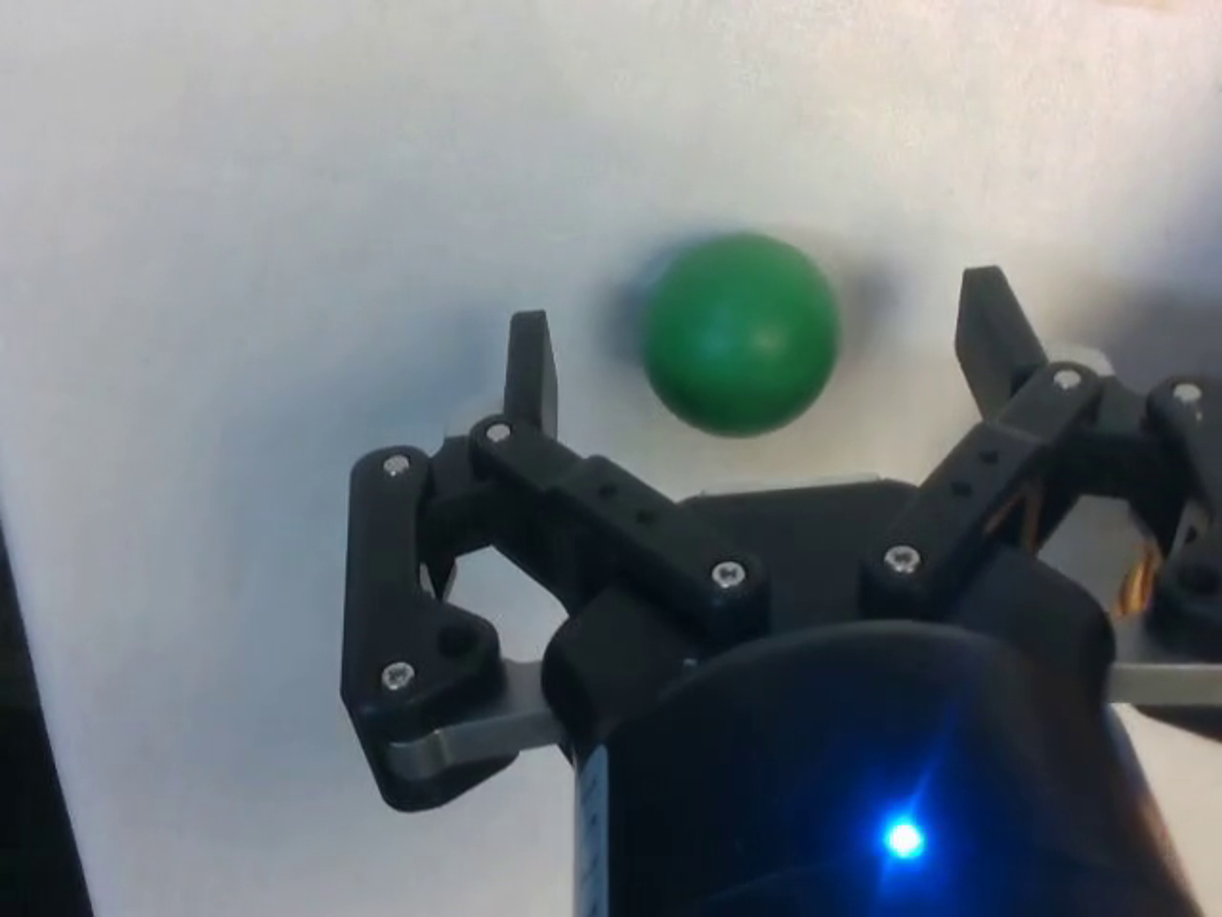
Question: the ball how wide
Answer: 4.3 cm

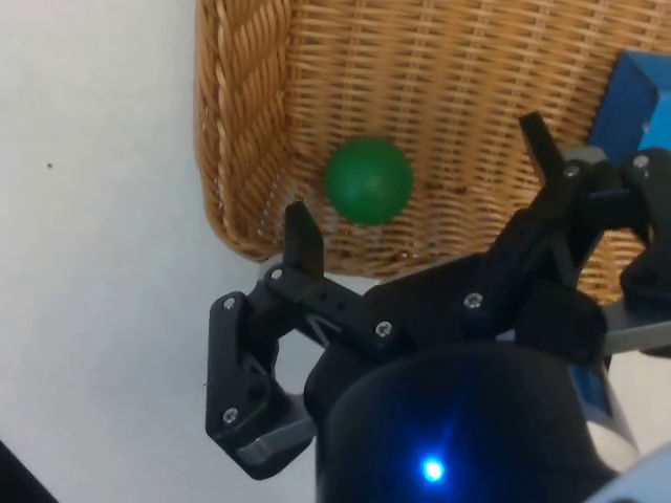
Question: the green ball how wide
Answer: 4.5 cm

